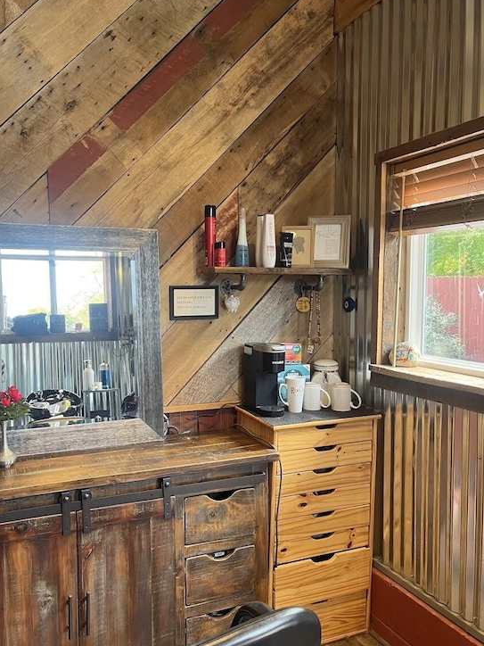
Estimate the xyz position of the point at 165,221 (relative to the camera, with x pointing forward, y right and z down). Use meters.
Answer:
(2.51, -0.34, -0.45)

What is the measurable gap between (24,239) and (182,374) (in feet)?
2.93

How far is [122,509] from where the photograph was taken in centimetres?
201

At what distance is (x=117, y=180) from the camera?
2.42 metres

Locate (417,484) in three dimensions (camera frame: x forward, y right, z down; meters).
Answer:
(2.33, 0.73, 0.68)

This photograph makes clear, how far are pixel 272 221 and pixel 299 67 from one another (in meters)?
0.81

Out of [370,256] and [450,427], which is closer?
[450,427]

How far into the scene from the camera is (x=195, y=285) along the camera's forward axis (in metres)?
2.57

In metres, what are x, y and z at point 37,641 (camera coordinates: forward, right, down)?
(1.90, -0.70, 1.09)

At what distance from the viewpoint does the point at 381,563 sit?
2530 mm

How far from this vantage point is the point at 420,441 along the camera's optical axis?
230 centimetres

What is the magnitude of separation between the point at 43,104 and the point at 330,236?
1.37 m

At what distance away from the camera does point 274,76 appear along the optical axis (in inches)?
105

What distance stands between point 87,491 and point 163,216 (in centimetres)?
121

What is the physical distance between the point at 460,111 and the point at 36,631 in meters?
2.36

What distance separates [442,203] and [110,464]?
1605mm

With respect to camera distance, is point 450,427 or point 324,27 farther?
point 324,27

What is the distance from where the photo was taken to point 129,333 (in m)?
2.43

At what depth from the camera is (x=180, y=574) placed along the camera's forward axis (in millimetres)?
2112

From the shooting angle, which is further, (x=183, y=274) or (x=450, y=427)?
(x=183, y=274)

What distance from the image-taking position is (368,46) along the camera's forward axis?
254 centimetres
